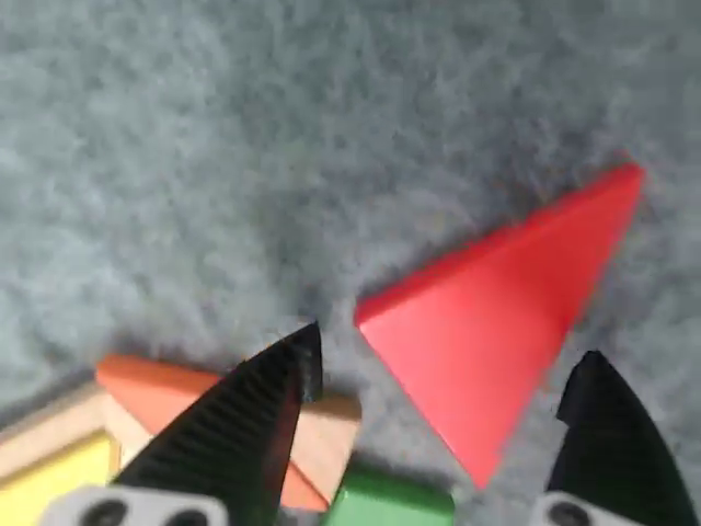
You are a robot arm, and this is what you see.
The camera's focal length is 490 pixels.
1. In this picture, how far from the camera is point (269, 128) in centimetres?
~11 cm
2. Estimate how far from the lens point (181, 287) is. Measure in centimetres.
~12 cm
3. which is nearer, point (406, 57) or point (318, 472)
point (406, 57)
4. Find the distance between point (318, 472) and point (406, 57). Measure in centimetres.
~11 cm
